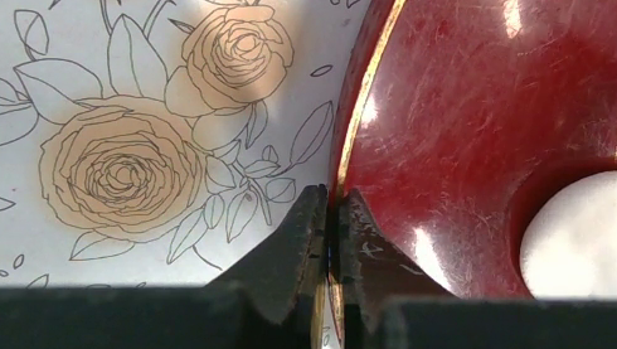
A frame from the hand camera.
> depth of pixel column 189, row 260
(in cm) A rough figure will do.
16 centimeters.
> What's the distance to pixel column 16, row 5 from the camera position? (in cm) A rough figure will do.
11 centimeters.
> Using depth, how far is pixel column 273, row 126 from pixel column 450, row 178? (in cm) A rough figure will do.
6 centimeters.
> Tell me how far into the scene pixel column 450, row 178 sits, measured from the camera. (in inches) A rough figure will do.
6 inches.
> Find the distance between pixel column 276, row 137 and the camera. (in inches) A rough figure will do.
6 inches.
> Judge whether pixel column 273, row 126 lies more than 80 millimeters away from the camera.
Yes.
